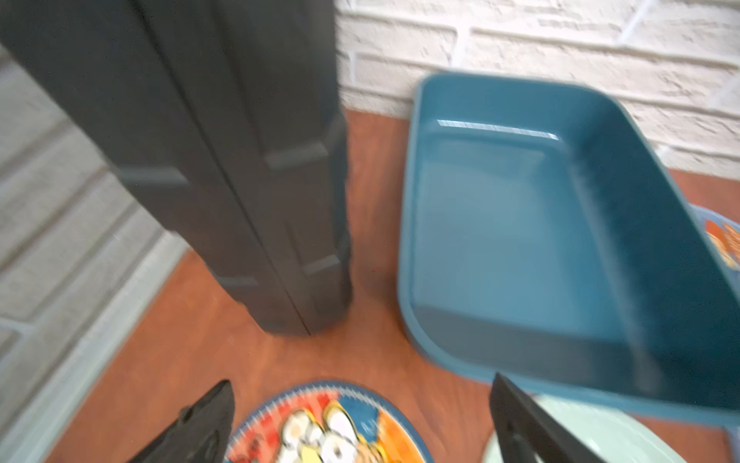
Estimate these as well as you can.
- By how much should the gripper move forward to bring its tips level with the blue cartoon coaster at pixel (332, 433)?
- About 5.2 centimeters.
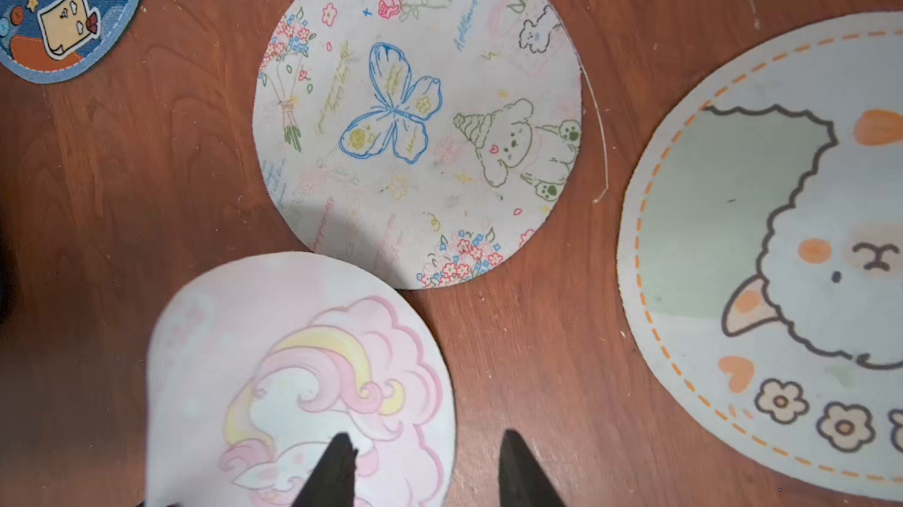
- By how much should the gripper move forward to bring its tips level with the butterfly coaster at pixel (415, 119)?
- About 14.8 centimeters.
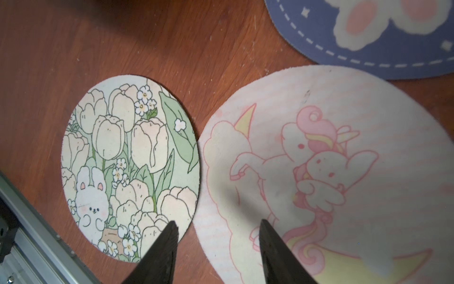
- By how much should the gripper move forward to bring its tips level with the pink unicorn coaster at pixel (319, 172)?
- About 2.8 centimeters.
